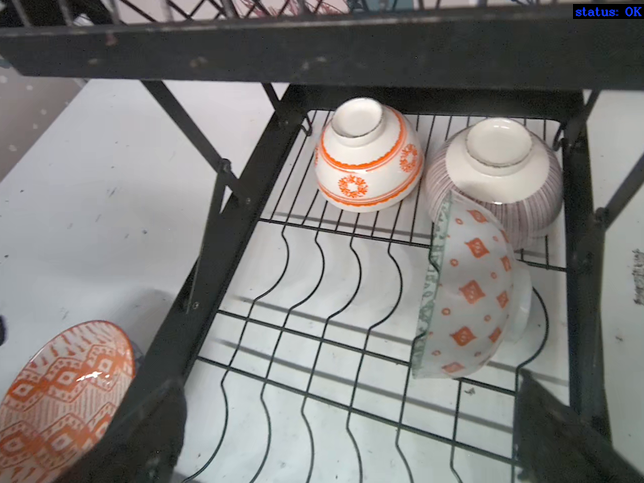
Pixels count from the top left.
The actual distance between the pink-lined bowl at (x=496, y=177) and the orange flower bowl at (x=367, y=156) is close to 4.1 inches.
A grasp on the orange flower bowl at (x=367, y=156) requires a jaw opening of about 3.9 inches.
